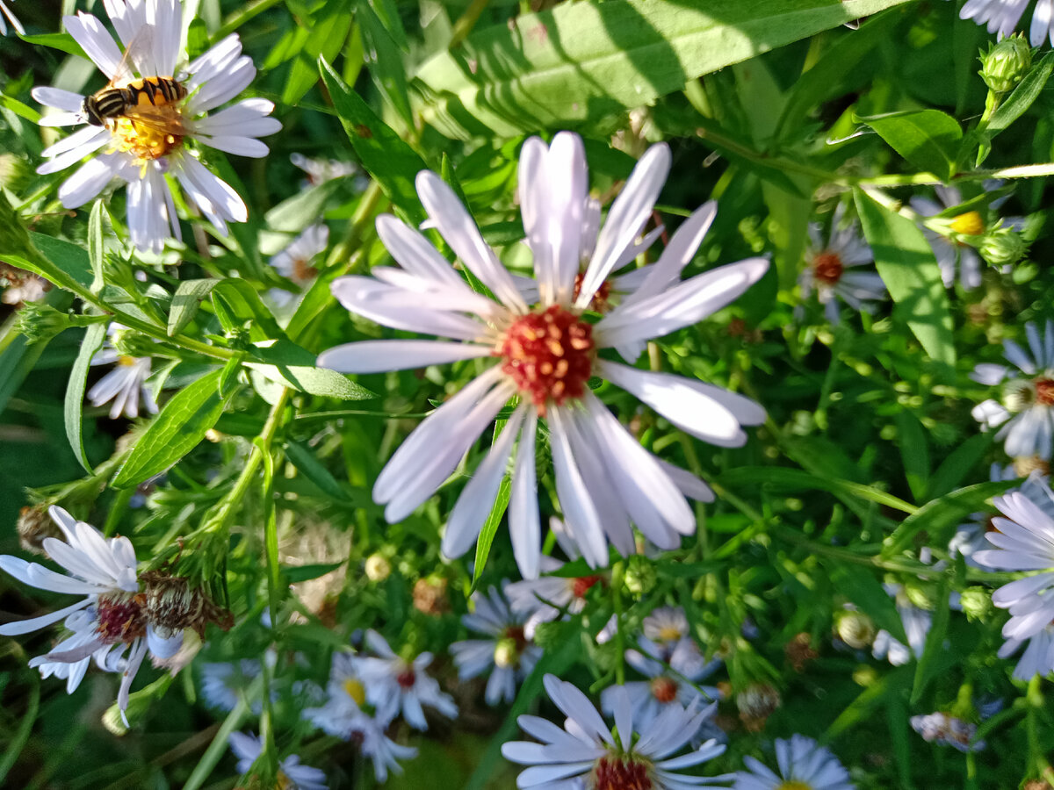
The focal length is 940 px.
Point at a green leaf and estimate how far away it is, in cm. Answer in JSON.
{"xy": [911, 280], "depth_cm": 8.9}
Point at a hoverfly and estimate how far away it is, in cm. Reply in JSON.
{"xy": [137, 96], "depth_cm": 9.0}
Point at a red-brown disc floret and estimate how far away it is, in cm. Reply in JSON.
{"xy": [548, 356], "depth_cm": 7.4}
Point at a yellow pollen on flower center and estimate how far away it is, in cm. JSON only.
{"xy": [144, 137], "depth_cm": 9.3}
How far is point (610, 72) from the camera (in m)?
0.088
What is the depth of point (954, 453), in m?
0.104
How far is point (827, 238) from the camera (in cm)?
12.4
